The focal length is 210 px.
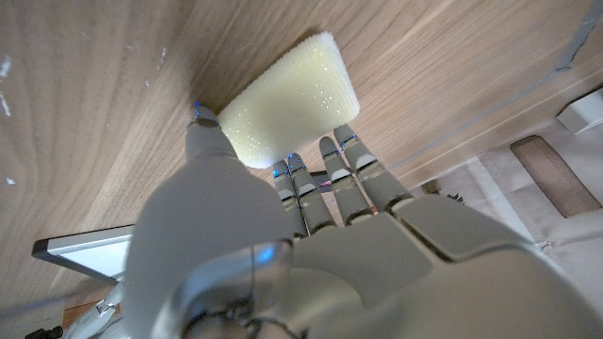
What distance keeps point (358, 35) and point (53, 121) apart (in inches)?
6.81

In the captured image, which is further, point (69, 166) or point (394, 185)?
point (69, 166)

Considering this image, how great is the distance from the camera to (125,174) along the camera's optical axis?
0.162 meters

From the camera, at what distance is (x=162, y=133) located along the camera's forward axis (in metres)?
0.139

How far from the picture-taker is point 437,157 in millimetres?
400

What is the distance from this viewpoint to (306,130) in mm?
138

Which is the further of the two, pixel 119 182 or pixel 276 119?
pixel 119 182

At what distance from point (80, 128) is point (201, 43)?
85mm

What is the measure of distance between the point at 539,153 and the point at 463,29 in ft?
1.509

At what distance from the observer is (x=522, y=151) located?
17.10 inches

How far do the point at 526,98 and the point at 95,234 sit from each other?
552mm

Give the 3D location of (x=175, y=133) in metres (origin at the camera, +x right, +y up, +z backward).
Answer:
(-0.082, 0.026, -0.143)

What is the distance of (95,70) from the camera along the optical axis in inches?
3.79

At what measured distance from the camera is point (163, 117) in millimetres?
129

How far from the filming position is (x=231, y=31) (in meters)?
0.101

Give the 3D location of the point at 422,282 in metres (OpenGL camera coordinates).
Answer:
(0.031, -0.024, -0.051)

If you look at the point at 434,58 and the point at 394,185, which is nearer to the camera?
the point at 394,185

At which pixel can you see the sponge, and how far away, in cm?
(287, 98), 12.2 cm
